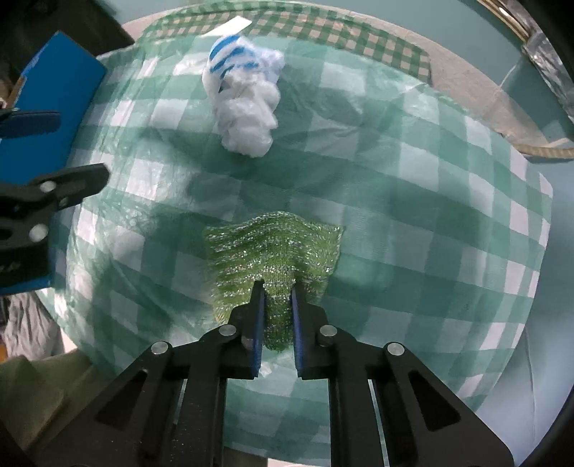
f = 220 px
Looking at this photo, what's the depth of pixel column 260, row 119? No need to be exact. 111 mm
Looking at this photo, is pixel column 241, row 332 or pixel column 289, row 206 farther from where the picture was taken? pixel column 289, row 206
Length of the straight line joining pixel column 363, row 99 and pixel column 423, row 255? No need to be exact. 124 mm
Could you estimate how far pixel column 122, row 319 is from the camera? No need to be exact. 154 mm
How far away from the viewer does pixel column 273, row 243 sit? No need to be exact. 128 mm
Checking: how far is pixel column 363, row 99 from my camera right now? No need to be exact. 138 mm
